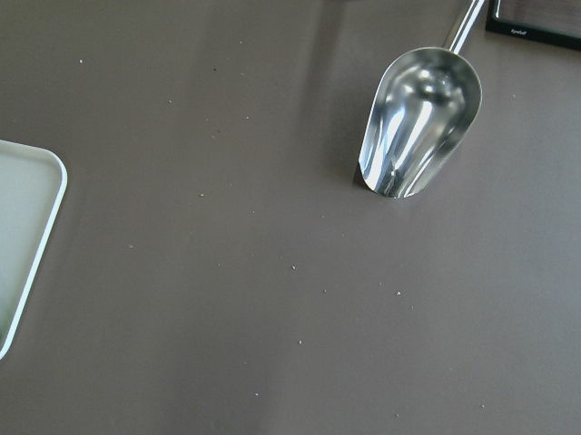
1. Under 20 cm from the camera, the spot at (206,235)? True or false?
False
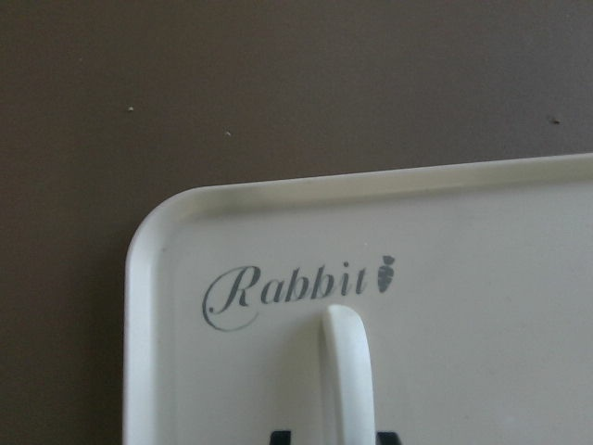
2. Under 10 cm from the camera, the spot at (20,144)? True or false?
False
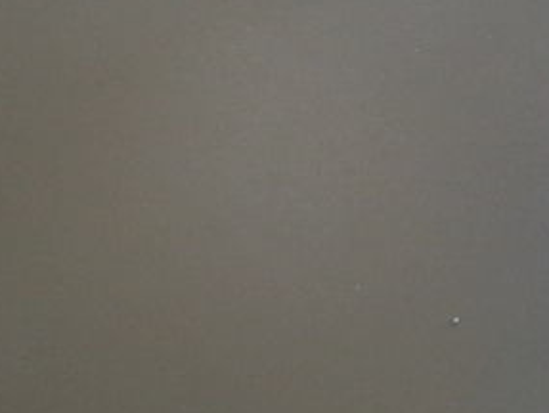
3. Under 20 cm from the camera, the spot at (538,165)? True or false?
False
